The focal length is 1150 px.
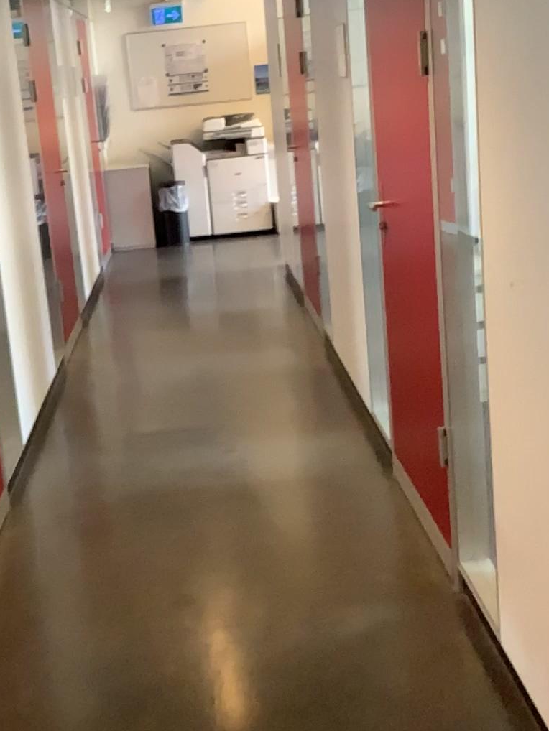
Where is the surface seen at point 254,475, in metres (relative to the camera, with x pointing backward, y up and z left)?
(-4.58, -0.43, 0.08)

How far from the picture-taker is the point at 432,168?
3255mm

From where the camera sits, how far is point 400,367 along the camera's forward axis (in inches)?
147

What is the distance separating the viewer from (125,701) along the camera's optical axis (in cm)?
301

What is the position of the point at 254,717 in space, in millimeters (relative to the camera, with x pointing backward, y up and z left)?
(-2899, -872, 51)

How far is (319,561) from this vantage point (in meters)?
3.76

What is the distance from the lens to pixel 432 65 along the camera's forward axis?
3.15 m

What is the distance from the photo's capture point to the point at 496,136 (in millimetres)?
2512

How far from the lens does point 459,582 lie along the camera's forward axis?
3.43 meters

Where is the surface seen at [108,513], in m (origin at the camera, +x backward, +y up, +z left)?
(-4.29, -0.55, 0.62)

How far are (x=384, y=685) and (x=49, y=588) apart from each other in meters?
1.22

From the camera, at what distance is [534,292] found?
2360 millimetres

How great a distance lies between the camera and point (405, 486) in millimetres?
4127
